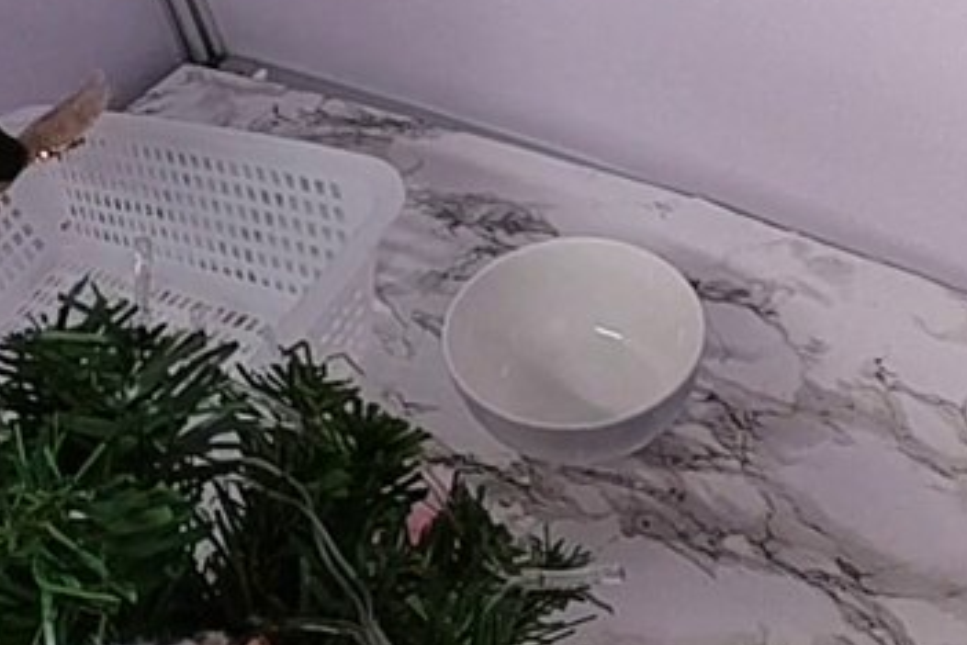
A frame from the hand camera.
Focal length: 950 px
Determine the physical width of the white bowl at pixel (571, 340). In millimetres, please. A rough figure will do. Answer: 116
